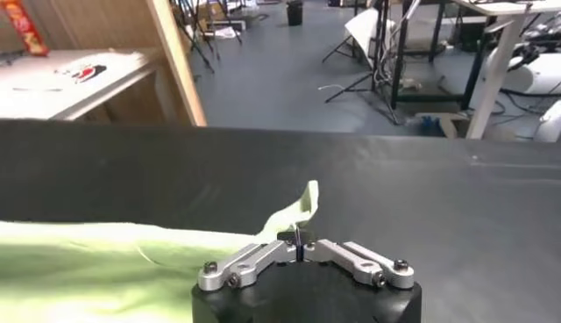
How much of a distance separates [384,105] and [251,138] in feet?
6.596

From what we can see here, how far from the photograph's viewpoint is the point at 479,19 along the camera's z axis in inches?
121.99

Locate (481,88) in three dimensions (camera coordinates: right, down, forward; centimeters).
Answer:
(166.6, -64.9, 238.1)

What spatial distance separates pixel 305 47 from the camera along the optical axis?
12.347ft

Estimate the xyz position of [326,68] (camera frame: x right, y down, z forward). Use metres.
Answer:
(0.476, -1.037, 3.076)

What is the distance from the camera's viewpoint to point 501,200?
0.345 metres

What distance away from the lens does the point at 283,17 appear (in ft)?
17.697

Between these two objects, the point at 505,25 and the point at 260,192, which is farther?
the point at 505,25

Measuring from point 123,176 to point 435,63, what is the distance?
3.217 meters

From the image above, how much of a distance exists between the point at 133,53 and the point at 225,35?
392.5cm

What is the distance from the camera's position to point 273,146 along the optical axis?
0.483 metres

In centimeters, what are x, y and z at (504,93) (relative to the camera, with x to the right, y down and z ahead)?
(176.5, -57.5, 226.2)

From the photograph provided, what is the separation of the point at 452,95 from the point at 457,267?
7.694 feet

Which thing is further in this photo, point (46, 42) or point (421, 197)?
point (46, 42)

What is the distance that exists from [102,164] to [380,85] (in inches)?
86.99

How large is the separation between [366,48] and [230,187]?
2877mm

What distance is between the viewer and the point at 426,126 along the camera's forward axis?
6.352 ft

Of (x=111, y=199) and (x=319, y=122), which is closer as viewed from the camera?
(x=111, y=199)

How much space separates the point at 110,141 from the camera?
549 millimetres

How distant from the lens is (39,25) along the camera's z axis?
135.3 centimetres

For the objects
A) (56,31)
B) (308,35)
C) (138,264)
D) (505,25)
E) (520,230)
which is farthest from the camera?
(308,35)

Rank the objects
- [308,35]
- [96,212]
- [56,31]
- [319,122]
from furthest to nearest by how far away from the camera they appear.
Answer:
1. [308,35]
2. [319,122]
3. [56,31]
4. [96,212]

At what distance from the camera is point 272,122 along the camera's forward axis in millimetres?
2257
